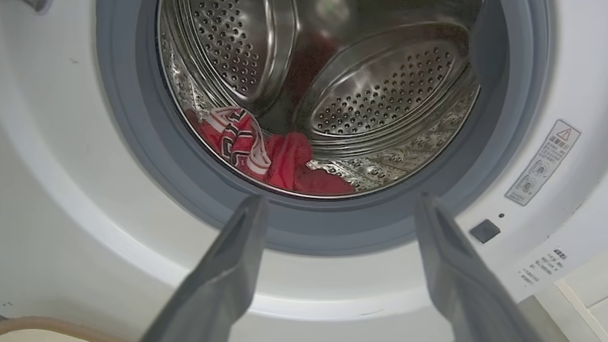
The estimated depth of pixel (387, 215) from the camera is 0.37 metres.
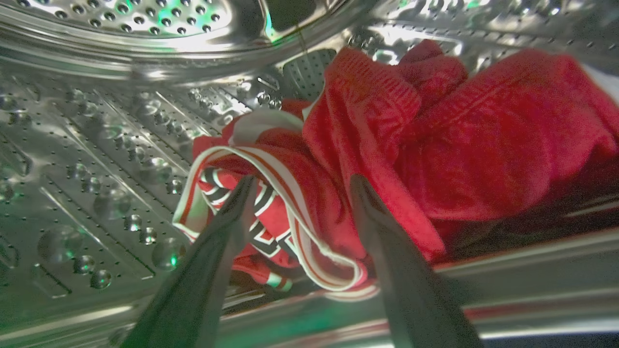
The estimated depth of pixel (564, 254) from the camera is 0.09 metres.
